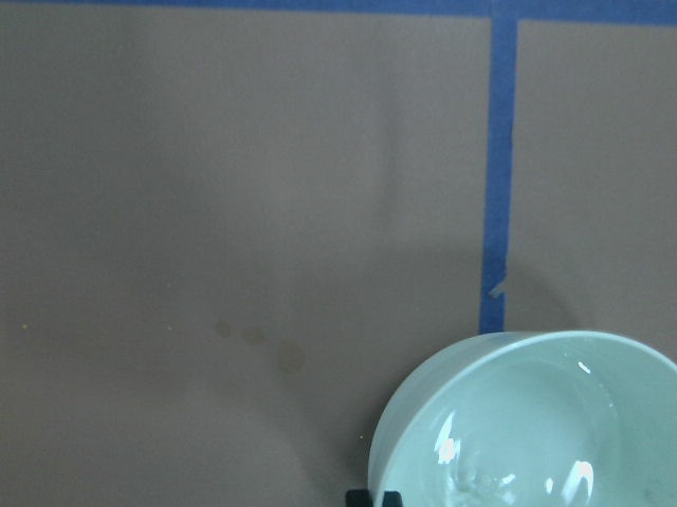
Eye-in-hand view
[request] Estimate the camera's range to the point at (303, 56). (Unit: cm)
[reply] I'd estimate 17.6 centimeters.
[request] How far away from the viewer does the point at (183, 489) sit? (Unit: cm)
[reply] Approximately 18.9 centimeters.
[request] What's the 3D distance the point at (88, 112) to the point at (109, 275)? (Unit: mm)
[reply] Approximately 58 millimeters.
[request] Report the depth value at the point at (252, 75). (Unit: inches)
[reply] It's 6.9 inches away.
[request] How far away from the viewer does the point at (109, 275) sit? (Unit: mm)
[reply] Somewhere near 179 millimeters.
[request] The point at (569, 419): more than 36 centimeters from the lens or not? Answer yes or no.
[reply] No.
